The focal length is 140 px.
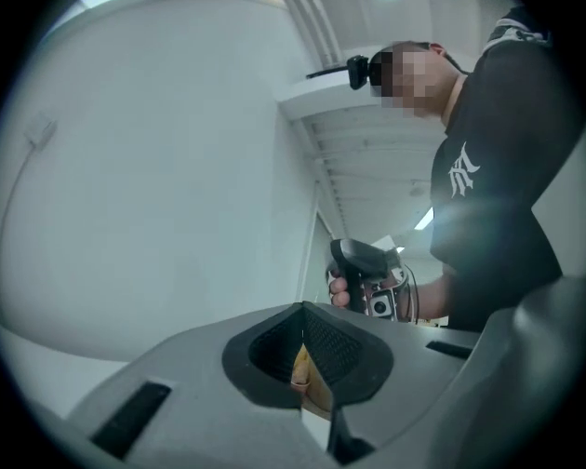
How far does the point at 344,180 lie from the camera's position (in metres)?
2.056

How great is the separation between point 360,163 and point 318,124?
77.4 centimetres

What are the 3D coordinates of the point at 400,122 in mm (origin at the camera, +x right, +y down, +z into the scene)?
(1068, -1116, 958)

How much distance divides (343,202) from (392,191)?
928 mm

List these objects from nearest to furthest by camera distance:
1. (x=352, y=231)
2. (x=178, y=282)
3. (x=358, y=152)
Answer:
(x=178, y=282)
(x=358, y=152)
(x=352, y=231)

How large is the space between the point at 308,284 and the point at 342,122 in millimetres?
2688

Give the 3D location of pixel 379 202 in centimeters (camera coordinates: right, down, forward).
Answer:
(159.7, -58.9, 230.2)

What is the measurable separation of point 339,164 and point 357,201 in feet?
3.131

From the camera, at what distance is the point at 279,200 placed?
1.160 m

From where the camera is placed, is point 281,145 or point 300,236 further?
point 300,236

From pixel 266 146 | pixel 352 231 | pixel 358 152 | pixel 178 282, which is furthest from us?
pixel 352 231

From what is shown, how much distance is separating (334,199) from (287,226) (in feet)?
4.973

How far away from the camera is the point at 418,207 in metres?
2.077

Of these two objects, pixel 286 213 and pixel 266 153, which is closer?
pixel 266 153

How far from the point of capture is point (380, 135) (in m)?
1.184

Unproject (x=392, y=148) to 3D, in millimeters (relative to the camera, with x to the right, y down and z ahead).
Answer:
(1156, -1005, 1280)

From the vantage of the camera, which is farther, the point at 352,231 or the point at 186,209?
the point at 352,231

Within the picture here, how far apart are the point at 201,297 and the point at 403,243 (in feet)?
15.986

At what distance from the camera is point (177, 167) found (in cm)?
44.7

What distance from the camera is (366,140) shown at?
1303 millimetres

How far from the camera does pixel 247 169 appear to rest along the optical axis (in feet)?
2.644

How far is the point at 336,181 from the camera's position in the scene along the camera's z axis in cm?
214.0

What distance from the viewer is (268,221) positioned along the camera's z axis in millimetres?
1048
